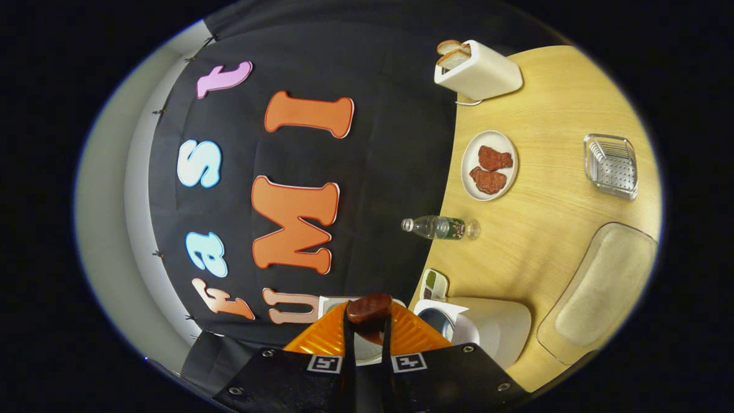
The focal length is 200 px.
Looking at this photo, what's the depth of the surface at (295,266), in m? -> 0.678 m.
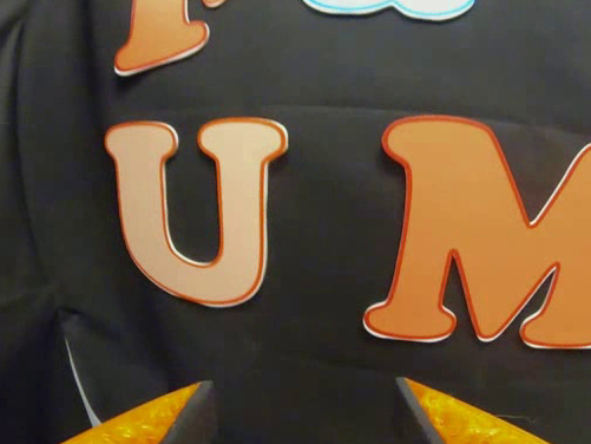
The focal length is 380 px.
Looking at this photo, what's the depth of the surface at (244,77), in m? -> 0.436 m.
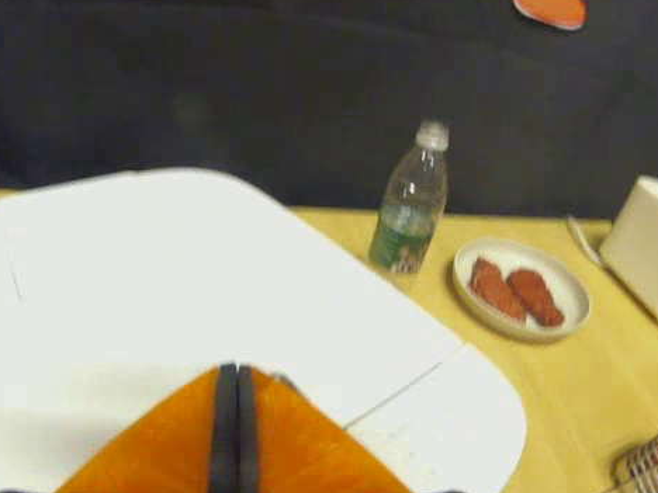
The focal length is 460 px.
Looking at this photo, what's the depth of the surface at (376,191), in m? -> 0.681 m.
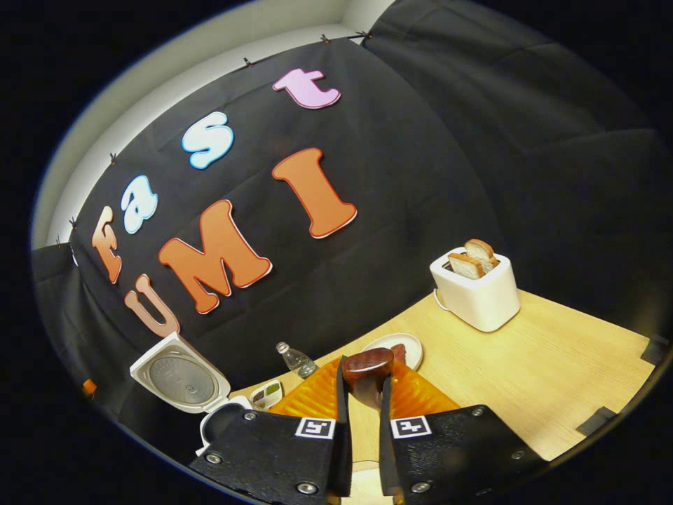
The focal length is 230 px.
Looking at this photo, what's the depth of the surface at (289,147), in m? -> 0.620 m.
